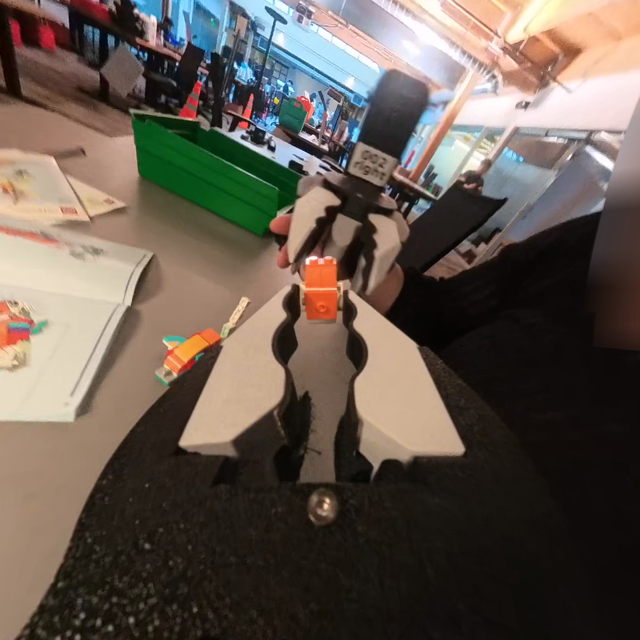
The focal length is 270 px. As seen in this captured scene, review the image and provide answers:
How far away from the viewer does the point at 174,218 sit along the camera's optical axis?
454 mm

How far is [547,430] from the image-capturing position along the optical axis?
190 millimetres

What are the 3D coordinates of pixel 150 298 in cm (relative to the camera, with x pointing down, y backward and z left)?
(-2.4, -30.2, 19.1)

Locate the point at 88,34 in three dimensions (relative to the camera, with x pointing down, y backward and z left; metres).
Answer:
(-4.900, -4.608, 3.967)

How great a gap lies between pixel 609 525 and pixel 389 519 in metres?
0.190

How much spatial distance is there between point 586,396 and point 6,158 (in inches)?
27.60

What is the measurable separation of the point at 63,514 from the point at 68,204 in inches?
15.02

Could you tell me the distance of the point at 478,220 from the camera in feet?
2.651

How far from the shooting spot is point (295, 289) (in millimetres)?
131

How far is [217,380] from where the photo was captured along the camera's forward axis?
81 mm

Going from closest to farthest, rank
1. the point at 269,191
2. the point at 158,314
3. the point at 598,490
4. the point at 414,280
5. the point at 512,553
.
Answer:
1. the point at 512,553
2. the point at 598,490
3. the point at 158,314
4. the point at 414,280
5. the point at 269,191

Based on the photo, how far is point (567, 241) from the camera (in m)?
0.282

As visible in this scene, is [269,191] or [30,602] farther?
[269,191]

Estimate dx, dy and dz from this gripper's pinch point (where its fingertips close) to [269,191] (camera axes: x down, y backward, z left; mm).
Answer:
(-213, -326, 90)

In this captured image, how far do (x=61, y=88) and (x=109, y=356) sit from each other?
15.264 ft

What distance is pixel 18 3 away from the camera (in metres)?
1.879

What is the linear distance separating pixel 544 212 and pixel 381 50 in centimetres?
498.1

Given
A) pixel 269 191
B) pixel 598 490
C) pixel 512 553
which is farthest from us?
pixel 269 191

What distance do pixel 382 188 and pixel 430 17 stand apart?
6.047 metres

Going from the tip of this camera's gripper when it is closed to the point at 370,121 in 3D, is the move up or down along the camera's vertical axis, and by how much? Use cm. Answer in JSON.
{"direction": "up", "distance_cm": 15.0}

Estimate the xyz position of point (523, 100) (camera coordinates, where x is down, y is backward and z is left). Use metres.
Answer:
(-3.813, -4.664, -3.535)

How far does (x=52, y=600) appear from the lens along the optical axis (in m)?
0.042

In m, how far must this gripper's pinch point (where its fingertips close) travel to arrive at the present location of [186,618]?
0.129

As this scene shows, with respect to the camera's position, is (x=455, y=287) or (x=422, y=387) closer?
(x=422, y=387)

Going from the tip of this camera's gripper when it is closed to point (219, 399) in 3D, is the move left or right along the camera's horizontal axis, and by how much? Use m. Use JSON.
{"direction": "left", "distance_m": 0.028}

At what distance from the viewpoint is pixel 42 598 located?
13.2 centimetres

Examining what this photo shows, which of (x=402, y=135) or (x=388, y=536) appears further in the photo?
(x=402, y=135)
